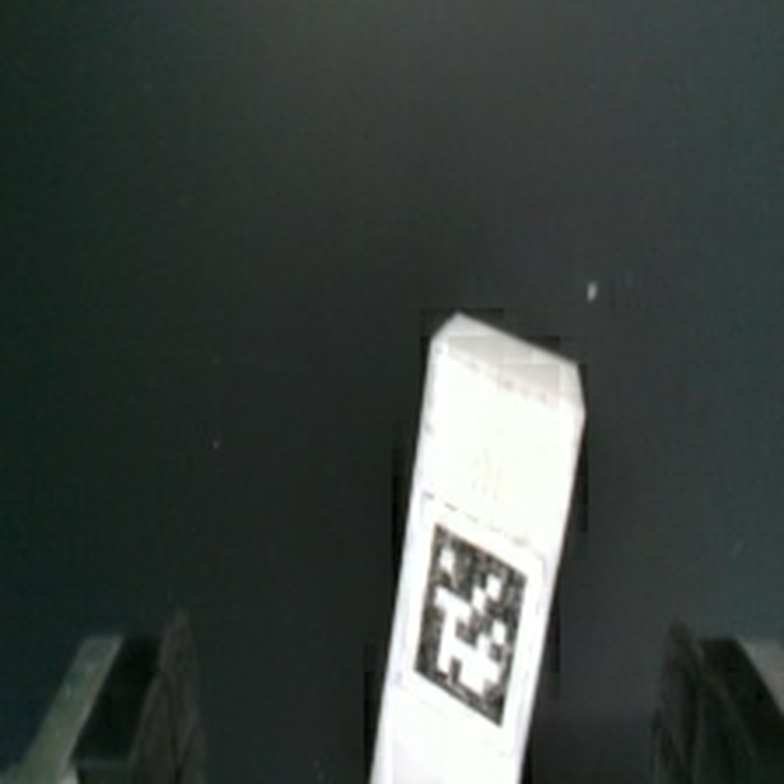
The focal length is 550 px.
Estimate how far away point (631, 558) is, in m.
0.136
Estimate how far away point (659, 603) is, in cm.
13.6
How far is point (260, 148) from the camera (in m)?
0.150
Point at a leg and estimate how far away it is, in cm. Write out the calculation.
Position in the image: (481, 526)
Edges: (404, 547), (557, 568)
Span in the image = √((557 − 404)² + (568 − 547)²) = 154 px
Actual span ≈ 3.1 cm
Depth = focal length × actual span / span in the image = 550 × 3.1 / 154 = 11.1 cm
